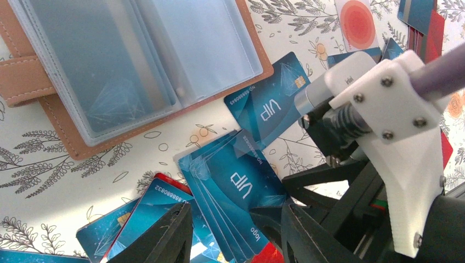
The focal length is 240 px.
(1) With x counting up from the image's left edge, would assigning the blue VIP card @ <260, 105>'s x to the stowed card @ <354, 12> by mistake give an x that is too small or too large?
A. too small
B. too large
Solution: A. too small
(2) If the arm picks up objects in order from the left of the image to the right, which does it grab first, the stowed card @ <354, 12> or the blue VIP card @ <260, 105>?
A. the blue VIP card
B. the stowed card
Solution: A. the blue VIP card
